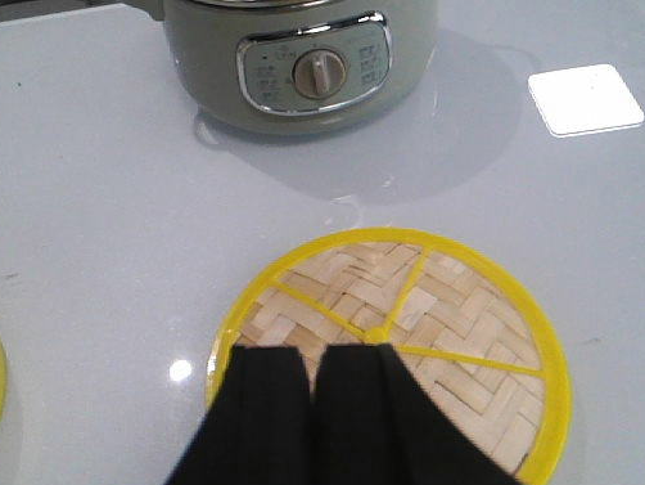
| the woven lid at pixel (x=464, y=341) camera depth | 0.394 m |
| depth of the spot at (x=423, y=223) | 0.499 m |
| the spot at (x=44, y=44) camera range | 0.719 m |
| measured depth of the spot at (x=564, y=169) | 0.519 m |
| line length the woven lid at pixel (x=464, y=341) to the spot at (x=353, y=326) | 0.068 m |
| depth at the spot at (x=353, y=326) | 0.400 m |
| camera-to-spot at (x=228, y=438) distance | 0.088 m |
